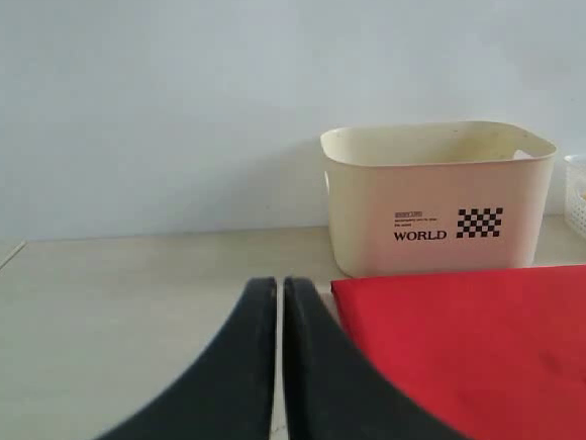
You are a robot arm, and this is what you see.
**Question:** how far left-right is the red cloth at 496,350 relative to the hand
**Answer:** 18.4 cm right

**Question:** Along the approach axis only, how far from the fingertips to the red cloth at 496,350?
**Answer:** approx. 24.8 cm

